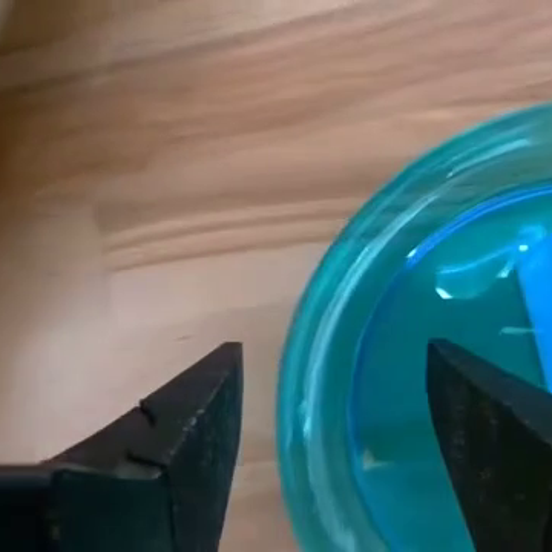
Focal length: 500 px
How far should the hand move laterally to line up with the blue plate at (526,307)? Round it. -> Right 0.05 meters.
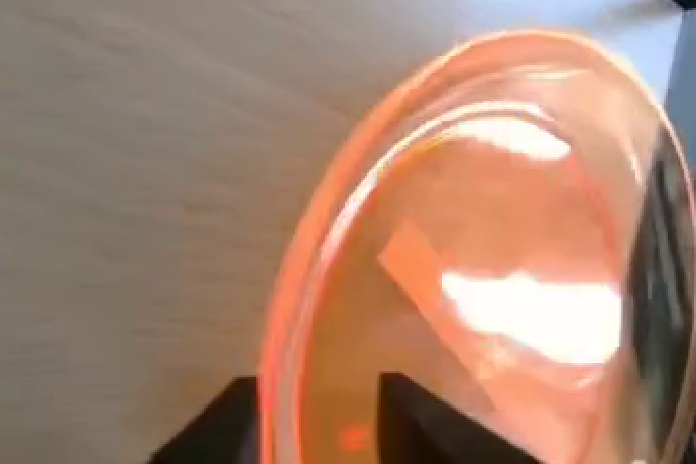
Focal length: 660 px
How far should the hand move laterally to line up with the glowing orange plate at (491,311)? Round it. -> Right 0.05 meters.
